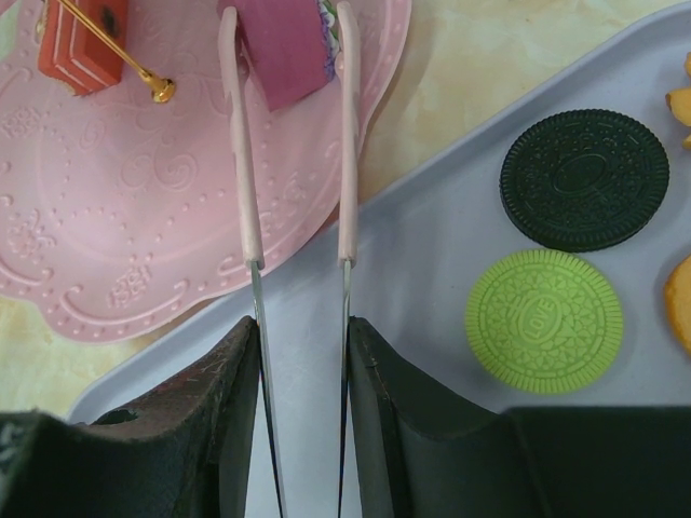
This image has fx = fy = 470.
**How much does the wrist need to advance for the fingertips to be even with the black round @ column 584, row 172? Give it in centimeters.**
3.4

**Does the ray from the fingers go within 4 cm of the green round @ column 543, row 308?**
no

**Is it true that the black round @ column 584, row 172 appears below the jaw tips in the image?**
no

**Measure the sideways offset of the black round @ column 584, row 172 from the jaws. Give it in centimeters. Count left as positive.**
-8.7

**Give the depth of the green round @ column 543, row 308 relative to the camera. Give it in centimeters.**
14.2

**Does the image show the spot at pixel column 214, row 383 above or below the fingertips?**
below

